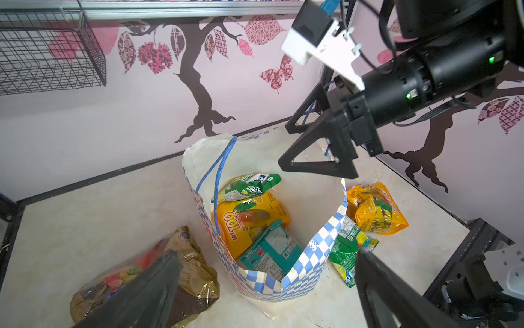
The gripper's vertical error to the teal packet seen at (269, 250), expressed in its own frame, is 30 centimetres down.
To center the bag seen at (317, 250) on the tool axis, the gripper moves 7 centimetres right and 12 centimetres down.
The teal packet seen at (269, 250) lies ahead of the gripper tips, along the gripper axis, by 24 centimetres.
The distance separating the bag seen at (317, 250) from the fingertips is 17 centimetres.
